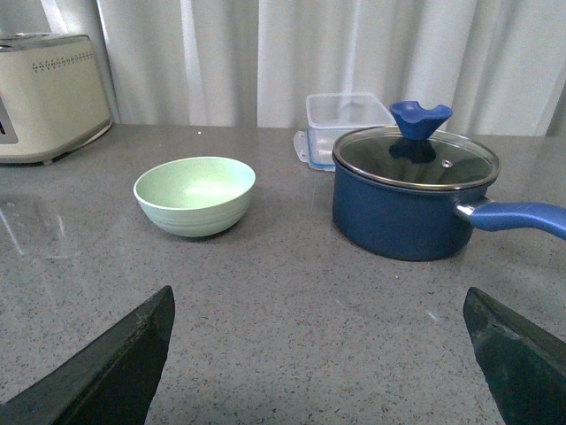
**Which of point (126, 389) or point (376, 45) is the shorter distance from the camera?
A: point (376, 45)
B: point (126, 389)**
B

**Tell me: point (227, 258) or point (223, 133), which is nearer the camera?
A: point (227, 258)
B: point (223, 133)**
A

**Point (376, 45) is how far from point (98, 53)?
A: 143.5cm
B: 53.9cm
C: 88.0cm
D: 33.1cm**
B

